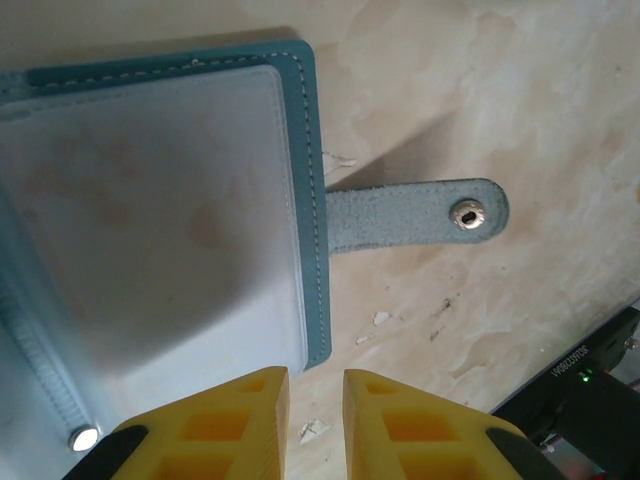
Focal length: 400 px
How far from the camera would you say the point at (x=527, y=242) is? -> 7.7 inches
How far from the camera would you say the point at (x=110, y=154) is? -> 3.0 inches
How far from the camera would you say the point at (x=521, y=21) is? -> 5.0 inches
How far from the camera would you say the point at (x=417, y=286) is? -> 6.3 inches
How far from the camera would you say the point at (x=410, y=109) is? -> 4.7 inches
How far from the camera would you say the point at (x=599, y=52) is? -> 6.2 inches
